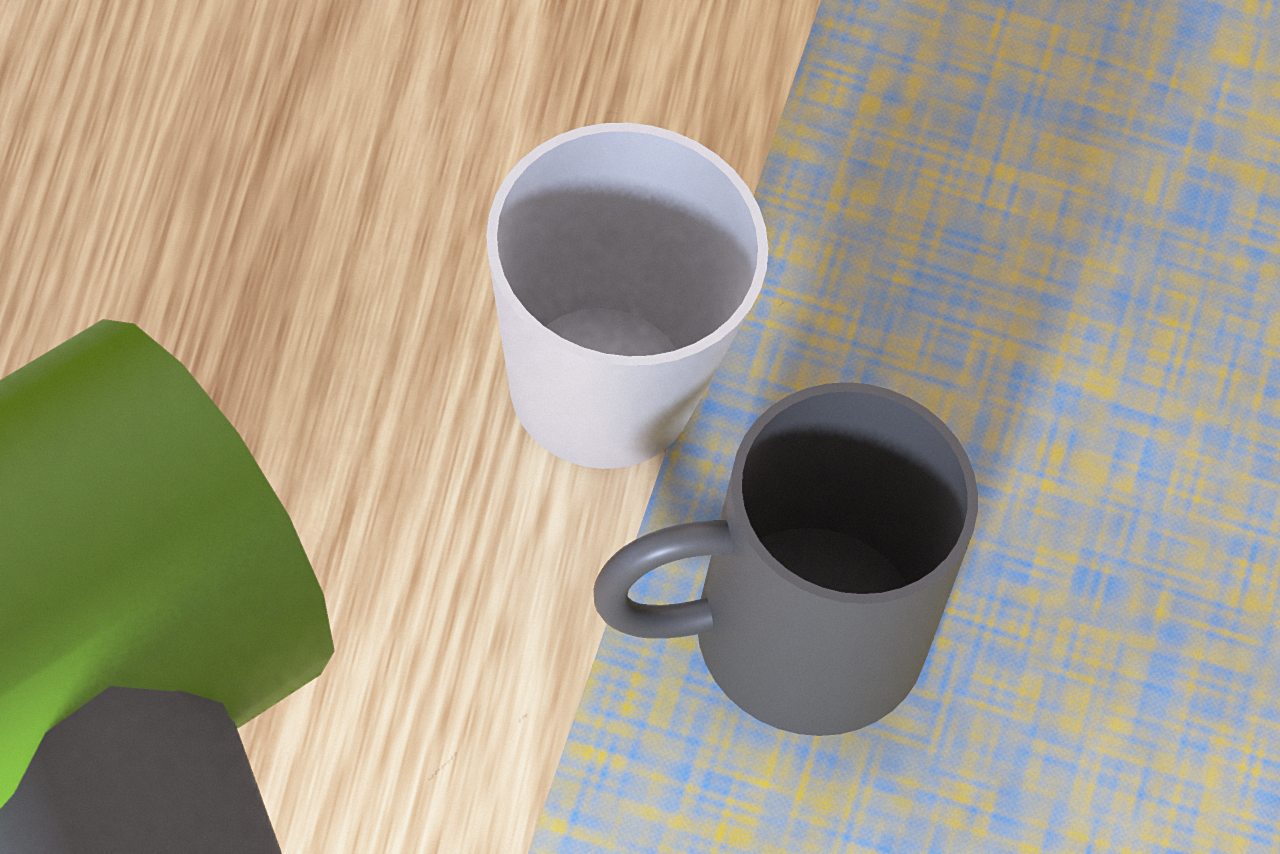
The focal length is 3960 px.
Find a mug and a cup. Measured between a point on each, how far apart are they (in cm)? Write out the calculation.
Mug: pixel (833, 525), depth ≈ 120.2 cm
Cup: pixel (619, 284), depth ≈ 122.5 cm
Difference across the image ≈ 9.9 cm
Depth difference = 122.5 - 120.2 = 2.3 cm
Total distance = √(difference across the image² + depth difference²) = √(9.9² + 2.3²) = 10.2 cm
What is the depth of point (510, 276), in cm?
118.1
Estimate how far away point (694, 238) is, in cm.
119.3
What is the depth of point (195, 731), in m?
0.638
